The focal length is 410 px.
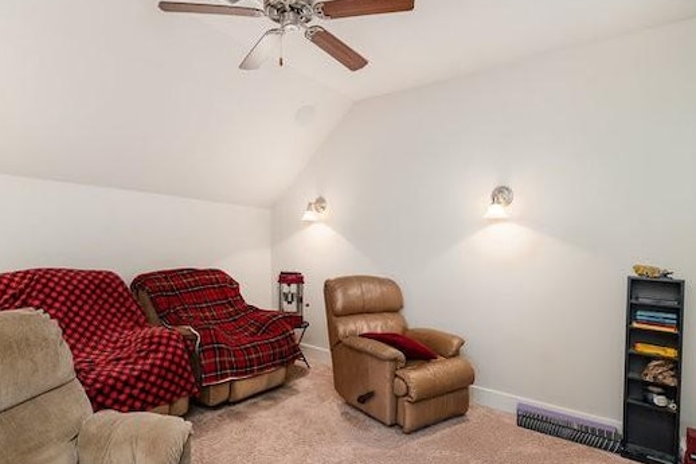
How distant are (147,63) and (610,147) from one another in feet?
10.8

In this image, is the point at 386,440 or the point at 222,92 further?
the point at 222,92

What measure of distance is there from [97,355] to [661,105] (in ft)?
13.4

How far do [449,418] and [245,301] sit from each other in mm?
2385

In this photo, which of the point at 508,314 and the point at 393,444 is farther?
the point at 508,314

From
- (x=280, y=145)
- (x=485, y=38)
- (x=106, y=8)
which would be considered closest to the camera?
(x=106, y=8)

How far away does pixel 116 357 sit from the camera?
2.60 metres

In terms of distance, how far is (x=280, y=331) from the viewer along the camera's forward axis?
3.56 meters

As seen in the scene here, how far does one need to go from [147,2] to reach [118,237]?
205 centimetres

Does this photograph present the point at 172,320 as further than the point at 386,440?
Yes

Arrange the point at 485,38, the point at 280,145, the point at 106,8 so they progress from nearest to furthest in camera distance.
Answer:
1. the point at 106,8
2. the point at 485,38
3. the point at 280,145

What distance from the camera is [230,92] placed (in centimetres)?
342

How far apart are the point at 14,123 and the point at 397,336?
10.1 feet

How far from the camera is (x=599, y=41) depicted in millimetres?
3000

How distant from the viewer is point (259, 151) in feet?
13.8

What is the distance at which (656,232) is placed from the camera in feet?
9.03

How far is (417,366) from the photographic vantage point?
294cm

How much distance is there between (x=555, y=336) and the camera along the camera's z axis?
310cm

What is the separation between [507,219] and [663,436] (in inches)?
68.0

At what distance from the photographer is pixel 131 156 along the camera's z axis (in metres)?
3.45

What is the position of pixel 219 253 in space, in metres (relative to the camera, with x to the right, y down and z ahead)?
(-1.45, 0.25, 4.55)

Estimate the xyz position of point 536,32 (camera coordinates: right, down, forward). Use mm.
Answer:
(1305, -1373, 2906)

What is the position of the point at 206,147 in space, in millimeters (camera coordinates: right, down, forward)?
(-1325, -784, 3804)
